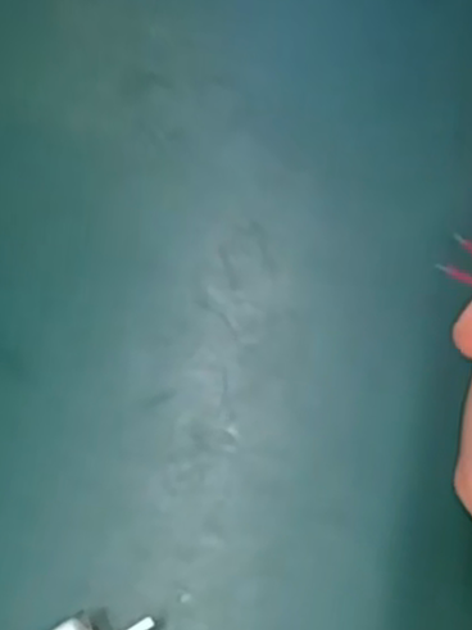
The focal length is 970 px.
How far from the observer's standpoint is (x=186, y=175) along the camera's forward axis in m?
0.243

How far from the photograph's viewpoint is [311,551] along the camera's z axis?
21.2 cm

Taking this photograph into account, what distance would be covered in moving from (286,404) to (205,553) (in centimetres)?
3.9

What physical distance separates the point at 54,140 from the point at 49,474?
0.085 metres

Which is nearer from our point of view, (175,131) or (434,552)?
(434,552)

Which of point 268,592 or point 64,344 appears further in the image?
point 64,344

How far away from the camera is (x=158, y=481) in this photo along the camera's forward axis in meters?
0.220

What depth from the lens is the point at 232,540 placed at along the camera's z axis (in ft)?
0.700

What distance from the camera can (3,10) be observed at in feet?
0.860

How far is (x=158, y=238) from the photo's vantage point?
0.238m

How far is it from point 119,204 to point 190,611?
10.0 centimetres

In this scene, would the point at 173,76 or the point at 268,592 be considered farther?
the point at 173,76

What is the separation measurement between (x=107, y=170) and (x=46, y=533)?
91mm

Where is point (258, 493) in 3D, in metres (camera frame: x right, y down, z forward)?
(0.005, 0.040, 0.216)

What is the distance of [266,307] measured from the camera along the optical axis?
230 mm

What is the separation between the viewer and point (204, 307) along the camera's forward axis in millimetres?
231

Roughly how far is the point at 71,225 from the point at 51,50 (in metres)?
0.049

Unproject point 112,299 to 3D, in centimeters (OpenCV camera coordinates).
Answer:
(-3.0, -0.3, 23.5)

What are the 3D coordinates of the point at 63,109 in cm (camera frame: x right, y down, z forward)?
(-4.4, -5.2, 25.3)

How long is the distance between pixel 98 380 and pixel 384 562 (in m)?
0.079

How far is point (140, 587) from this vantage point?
0.212 meters
